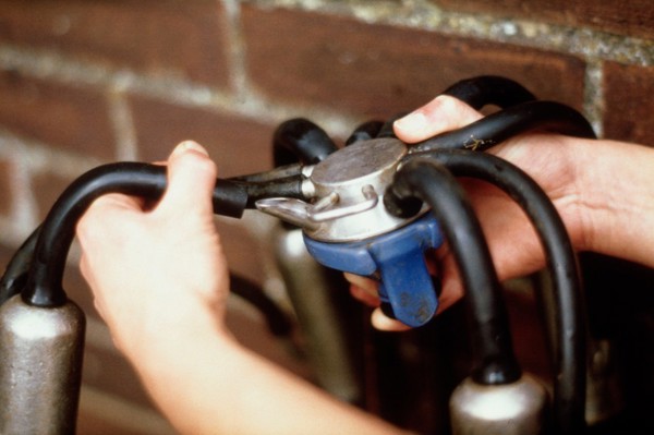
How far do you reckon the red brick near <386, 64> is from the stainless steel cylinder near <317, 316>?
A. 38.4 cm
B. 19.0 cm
B.
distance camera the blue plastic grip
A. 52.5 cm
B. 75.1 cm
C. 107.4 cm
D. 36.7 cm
B.
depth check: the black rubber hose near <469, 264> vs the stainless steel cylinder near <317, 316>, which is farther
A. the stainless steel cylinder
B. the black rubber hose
A.
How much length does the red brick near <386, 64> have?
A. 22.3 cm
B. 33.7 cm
A.
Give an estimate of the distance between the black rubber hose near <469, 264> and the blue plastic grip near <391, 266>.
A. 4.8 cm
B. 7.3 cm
B.
